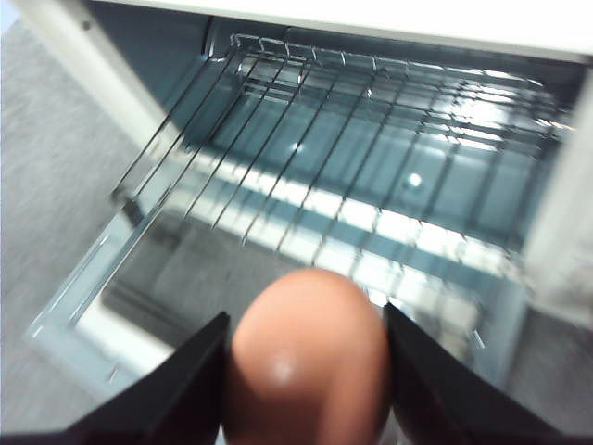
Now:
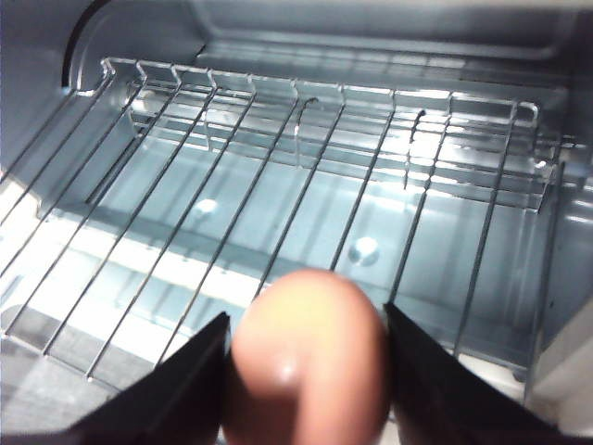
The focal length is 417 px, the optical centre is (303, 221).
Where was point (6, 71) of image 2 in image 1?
[172, 43]
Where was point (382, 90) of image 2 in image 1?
[435, 66]
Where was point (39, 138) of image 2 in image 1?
[187, 92]
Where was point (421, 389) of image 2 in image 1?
on the gripper
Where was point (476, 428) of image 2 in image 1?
on the gripper
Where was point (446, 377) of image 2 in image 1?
on the gripper
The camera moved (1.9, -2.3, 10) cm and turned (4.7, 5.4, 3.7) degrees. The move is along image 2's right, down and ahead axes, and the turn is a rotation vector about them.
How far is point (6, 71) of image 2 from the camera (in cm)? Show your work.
In image 1: (172, 43)
Lens distortion: small
With the camera's turn undone = (172, 43) rotated by (-4.7, -5.4, -3.7) degrees = (122, 87)
Disparity in x = 122 - 6 = 116 px
Pixels from centre = 122 - 303 = -181 px
Depth = (focal length * move right - pixels from centre * move ahead) / disparity = (417 * 1.9 - (-181) * 10) / 116 = (792.3 - (-1810)) / 116 = 2602.3 / 116 = 22.4 cm
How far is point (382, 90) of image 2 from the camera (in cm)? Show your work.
In image 1: (435, 66)
Lens distortion: small
With the camera's turn undone = (435, 66) rotated by (-4.7, -5.4, -3.7) degrees = (381, 100)
Disparity in y = 100 - 90 = 10 px
Pixels from centre = 100 - 221 = -121 px
Depth = (focal length * move down - pixels from centre * move ahead) / disparity = (417 * (-2.3) - (-121) * 10) / 10 = (-959.1 - (-1210)) / 10 = 250.9 / 10 = 25.1 cm
